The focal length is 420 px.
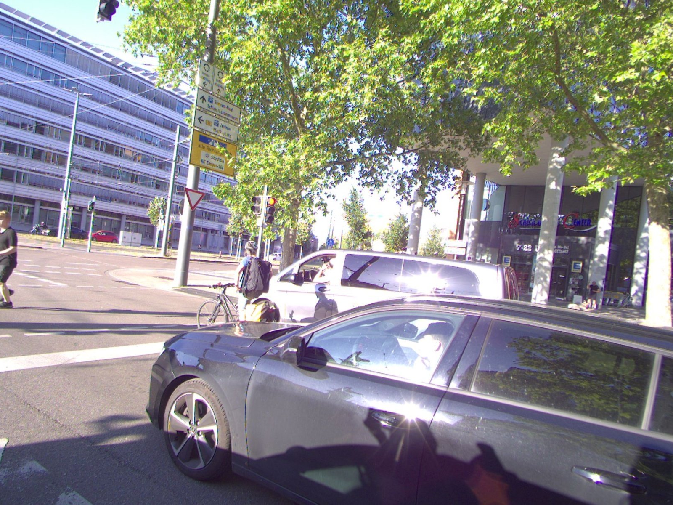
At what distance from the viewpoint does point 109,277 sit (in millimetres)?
15575

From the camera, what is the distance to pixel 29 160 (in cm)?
5137

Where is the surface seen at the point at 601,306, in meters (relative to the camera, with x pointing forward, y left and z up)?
(28.09, -17.36, -3.43)

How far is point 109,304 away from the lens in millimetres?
9211

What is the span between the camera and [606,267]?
2811 centimetres

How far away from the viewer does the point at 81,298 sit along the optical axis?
31.2 ft

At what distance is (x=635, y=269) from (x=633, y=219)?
7119 mm

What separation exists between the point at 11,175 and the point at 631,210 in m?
67.7

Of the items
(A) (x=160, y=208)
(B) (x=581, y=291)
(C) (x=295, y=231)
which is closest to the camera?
(C) (x=295, y=231)

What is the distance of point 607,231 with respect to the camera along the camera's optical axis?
28.1 m

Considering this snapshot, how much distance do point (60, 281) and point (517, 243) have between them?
108 ft

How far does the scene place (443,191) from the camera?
2263cm

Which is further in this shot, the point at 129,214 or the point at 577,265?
the point at 129,214

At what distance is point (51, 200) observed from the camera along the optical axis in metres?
53.7

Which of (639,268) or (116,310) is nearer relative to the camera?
(116,310)

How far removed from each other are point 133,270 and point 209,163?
25.8 feet

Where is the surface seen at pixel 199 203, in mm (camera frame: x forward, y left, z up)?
(14699, 4937, 1706)

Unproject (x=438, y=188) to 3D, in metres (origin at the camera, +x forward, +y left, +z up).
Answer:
(23.01, -5.53, 3.34)

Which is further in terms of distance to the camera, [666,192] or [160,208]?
[160,208]

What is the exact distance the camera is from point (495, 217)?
40.7 m

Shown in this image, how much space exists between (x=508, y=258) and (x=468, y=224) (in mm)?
6126

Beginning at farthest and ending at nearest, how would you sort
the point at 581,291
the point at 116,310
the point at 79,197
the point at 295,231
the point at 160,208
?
the point at 79,197, the point at 160,208, the point at 581,291, the point at 295,231, the point at 116,310

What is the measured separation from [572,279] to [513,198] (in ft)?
36.5
